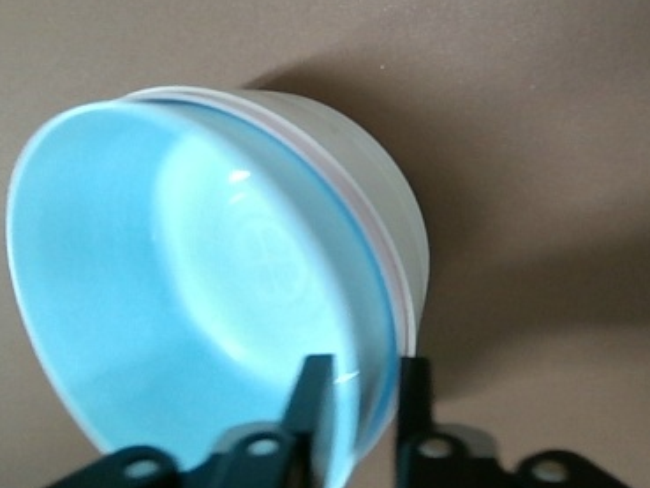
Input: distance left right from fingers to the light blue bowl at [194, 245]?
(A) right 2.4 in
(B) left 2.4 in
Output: (B) left 2.4 in
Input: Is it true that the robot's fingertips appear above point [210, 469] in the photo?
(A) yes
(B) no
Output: (A) yes
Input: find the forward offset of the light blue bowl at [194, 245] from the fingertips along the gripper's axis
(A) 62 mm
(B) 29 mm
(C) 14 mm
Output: (A) 62 mm
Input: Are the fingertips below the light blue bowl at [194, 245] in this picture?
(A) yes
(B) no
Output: (A) yes
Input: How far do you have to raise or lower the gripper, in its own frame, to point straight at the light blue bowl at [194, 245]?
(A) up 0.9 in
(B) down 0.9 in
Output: (A) up 0.9 in
